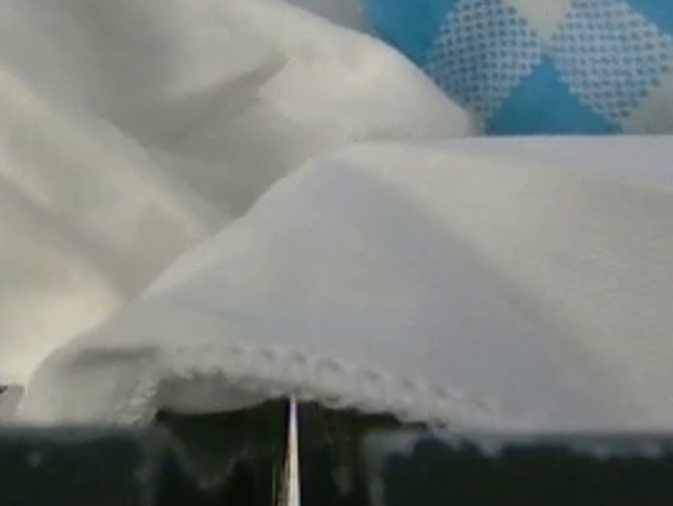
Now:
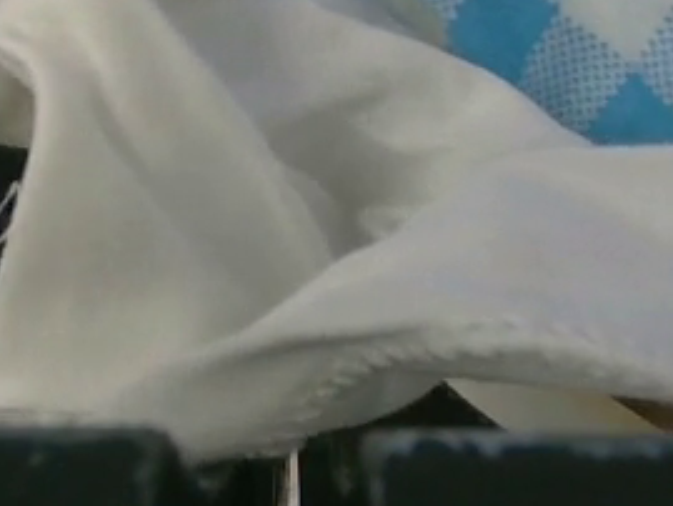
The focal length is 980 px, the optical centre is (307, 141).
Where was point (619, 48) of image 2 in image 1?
[536, 26]
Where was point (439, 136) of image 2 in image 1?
[324, 100]
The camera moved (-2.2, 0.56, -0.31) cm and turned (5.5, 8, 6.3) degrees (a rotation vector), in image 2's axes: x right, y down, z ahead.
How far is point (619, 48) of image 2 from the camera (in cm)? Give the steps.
Match in image 1: (536, 26)
Lens distortion: small
Corrected for the turn = (536, 26) rotated by (-5.5, -8, -6.3) degrees = (386, 106)
Parallax in x = 386 - 619 = -233 px
Pixels from centre = 386 - 307 = 79 px
Depth = (focal length · move right - pixels from centre · move ahead) / parallax = (980 · (-2.2) - 79 · (-0.31)) / (-233) = (-2156 - (-24.49)) / (-233) = -2131.51 / (-233) = 9.1 cm
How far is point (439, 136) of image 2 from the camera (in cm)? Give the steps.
Match in image 1: (324, 100)
Lens distortion: small
Corrected for the turn = (324, 100) rotated by (-5.5, -8, -6.3) degrees = (187, 200)
Parallax in x = 187 - 439 = -252 px
Pixels from centre = 187 - 307 = -120 px
Depth = (focal length · move right - pixels from centre · move ahead) / parallax = (980 · (-2.2) - (-120) · (-0.31)) / (-252) = (-2156 - 37.2) / (-252) = -2193.2 / (-252) = 8.7 cm
